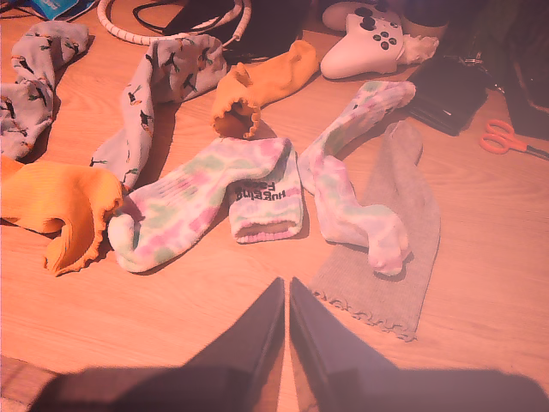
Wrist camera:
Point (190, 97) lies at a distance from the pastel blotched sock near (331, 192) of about 23.5 cm.
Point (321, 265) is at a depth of 34.4 cm.
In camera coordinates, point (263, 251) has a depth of 35.0 cm.
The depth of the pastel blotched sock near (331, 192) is 34.4 cm.
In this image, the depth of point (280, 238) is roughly 35.3 cm.
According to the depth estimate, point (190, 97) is 47.3 cm from the camera.
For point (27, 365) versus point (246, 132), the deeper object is point (246, 132).
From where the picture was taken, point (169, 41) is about 42.8 cm away.
